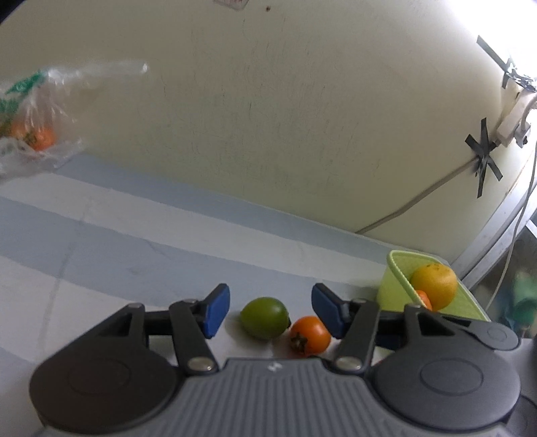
Depth reading at the orange tomato near 310,335?
Answer: 15.2 cm
Could you tell me the width of the green tomato near 265,317?
Answer: 3.0 cm
If I'm looking through this camera, how far away is the light green basket?
Answer: 22.4 cm
What's the depth to the green tomato near 265,317?
Answer: 15.0 cm
